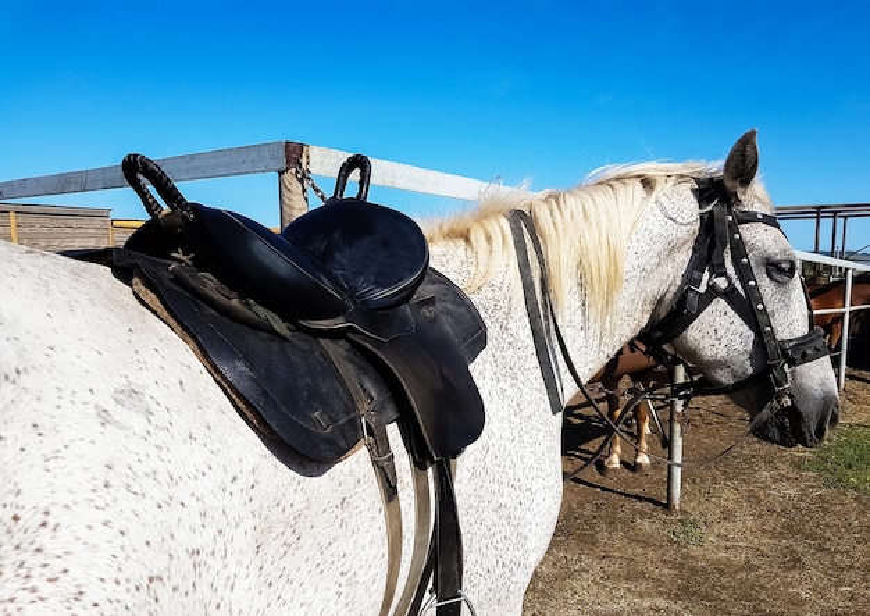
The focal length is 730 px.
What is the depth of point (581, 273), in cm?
158.2
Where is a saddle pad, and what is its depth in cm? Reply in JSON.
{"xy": [303, 366], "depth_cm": 107.7}
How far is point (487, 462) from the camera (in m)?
1.328
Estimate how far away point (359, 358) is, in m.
1.166
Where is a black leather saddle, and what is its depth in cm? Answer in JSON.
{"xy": [316, 316], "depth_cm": 111.0}
